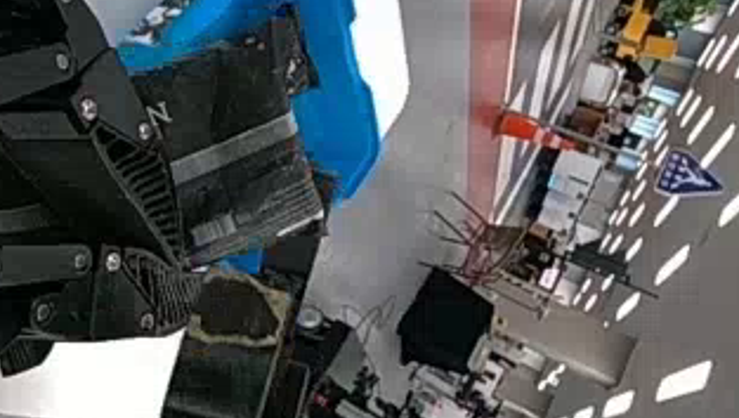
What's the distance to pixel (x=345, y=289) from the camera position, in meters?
Depth: 3.29m.
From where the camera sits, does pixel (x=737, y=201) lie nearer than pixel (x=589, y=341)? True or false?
True
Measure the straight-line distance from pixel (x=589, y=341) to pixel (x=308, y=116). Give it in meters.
roughly 7.94m
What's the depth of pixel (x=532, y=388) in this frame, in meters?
It's about 8.25m away.
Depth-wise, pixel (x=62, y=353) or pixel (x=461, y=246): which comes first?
Pixel (x=62, y=353) is closest.
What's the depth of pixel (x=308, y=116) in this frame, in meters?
0.57m, roughly.
